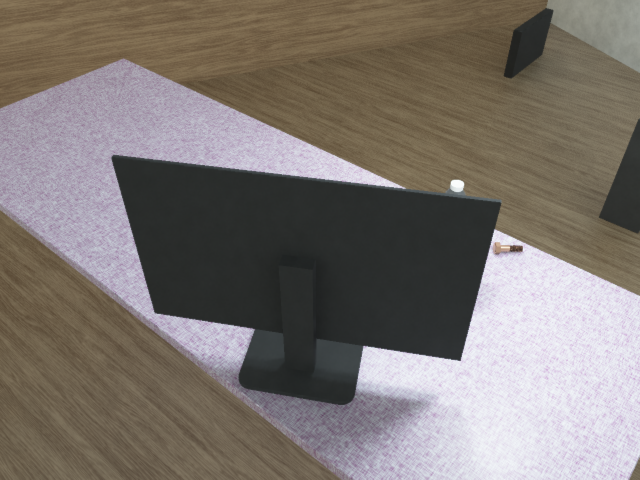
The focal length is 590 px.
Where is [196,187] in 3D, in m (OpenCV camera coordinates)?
(-0.188, -0.080, 0.903)

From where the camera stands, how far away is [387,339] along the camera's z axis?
1049 millimetres

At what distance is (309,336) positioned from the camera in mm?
1044

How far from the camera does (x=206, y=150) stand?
169.1 centimetres

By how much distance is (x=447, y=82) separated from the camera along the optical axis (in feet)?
11.32

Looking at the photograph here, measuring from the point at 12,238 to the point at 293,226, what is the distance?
1.95m

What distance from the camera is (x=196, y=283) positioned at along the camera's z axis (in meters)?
1.05

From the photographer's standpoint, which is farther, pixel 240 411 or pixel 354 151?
pixel 354 151

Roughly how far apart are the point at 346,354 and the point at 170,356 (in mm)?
1024

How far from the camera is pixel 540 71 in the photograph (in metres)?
3.55

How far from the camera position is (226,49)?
3.41 metres

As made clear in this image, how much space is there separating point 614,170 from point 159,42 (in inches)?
95.41

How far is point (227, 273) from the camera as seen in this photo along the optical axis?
1017 mm

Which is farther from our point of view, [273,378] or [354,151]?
[354,151]

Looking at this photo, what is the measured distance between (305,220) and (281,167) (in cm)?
74.9

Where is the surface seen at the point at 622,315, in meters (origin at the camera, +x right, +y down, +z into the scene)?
(0.627, 0.156, 1.230)

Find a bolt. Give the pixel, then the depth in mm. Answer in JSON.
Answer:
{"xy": [506, 248], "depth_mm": 1357}

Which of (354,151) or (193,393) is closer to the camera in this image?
(193,393)
